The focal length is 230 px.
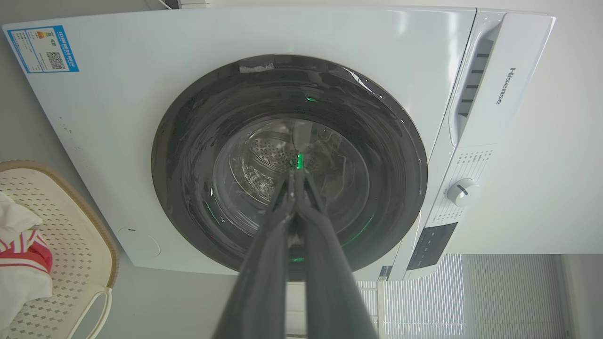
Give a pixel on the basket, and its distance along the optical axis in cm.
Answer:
(70,226), 39.3 cm

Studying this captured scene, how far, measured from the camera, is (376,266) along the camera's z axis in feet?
1.97

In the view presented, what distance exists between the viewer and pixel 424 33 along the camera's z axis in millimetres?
313

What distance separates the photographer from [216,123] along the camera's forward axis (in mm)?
373

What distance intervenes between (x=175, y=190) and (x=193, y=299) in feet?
2.71

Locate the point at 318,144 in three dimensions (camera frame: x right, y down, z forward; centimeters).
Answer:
(3.4, -3.2, 43.6)

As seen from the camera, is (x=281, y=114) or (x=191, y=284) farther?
(x=191, y=284)

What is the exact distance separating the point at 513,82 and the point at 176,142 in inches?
21.92

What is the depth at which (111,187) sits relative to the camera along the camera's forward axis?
0.49m

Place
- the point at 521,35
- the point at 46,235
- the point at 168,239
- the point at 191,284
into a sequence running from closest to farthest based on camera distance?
the point at 521,35
the point at 46,235
the point at 168,239
the point at 191,284

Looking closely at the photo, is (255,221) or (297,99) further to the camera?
(255,221)

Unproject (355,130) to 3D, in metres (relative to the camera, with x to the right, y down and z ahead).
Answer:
(0.090, -0.051, 0.376)

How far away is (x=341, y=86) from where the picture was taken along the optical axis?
1.087 feet

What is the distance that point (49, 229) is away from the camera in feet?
1.29

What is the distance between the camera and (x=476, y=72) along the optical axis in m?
0.34

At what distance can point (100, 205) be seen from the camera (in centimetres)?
52.5

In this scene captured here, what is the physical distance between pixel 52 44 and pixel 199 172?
311mm

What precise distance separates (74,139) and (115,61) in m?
0.21
